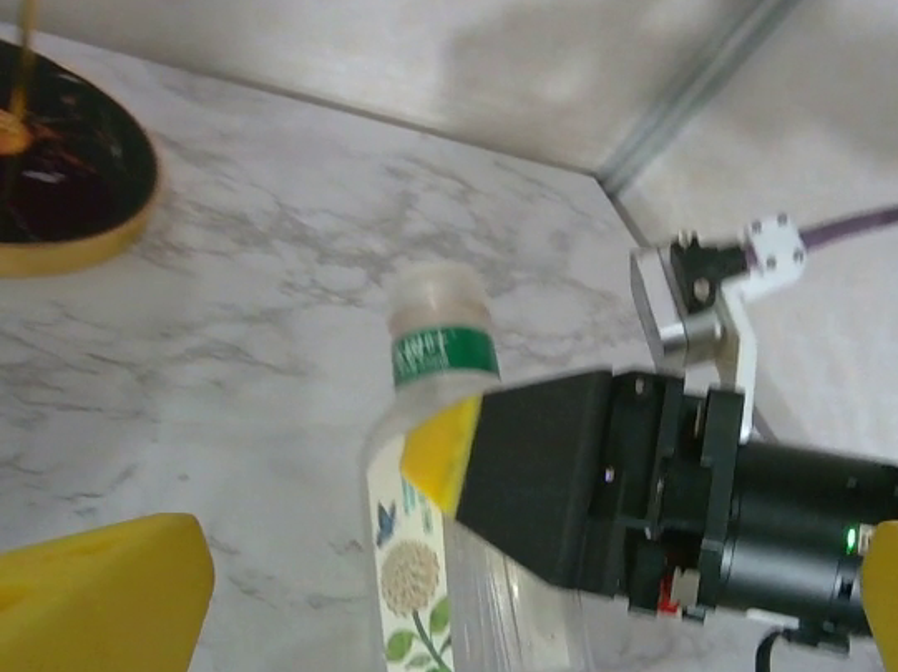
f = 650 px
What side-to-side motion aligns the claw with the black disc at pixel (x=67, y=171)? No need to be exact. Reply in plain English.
For the black disc at pixel (x=67, y=171): 0.24 m left.
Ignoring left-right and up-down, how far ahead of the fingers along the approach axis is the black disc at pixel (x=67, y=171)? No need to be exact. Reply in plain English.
0.26 m from the fingertips.
